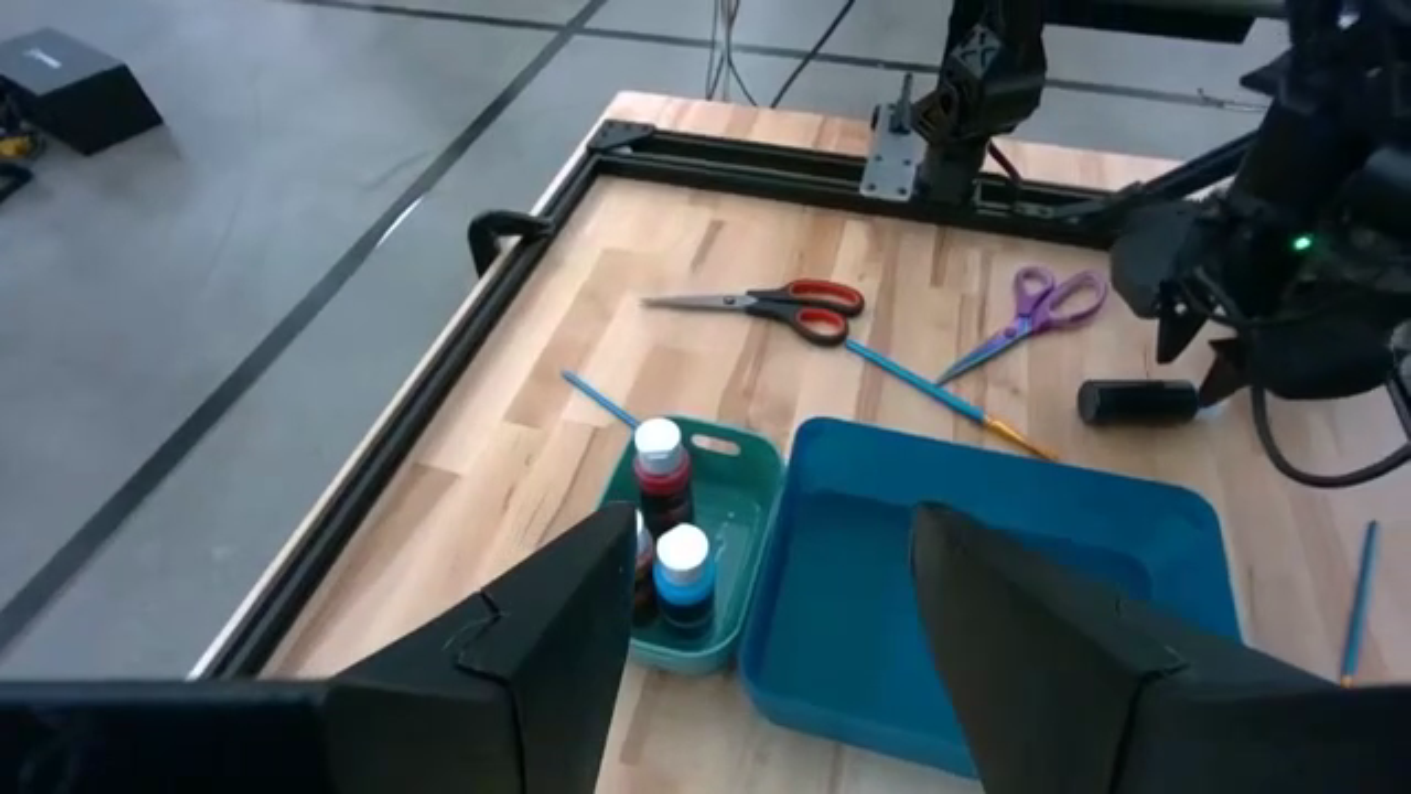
Can you confirm whether the paint bottle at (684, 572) is narrower than 2 inches?
A) Yes
B) No
A)
how far and which way, in camera directions (left/right, up/down, forward/back), is the small green tray at (737, 464) from the paint bottle at (684, 572)?
A) right 1.2 inches; up 1.8 inches; forward 4.9 inches
B) right 1.2 inches; down 1.8 inches; forward 4.9 inches
C) left 1.2 inches; down 1.8 inches; forward 4.9 inches
D) left 1.2 inches; up 1.8 inches; forward 4.9 inches
A)
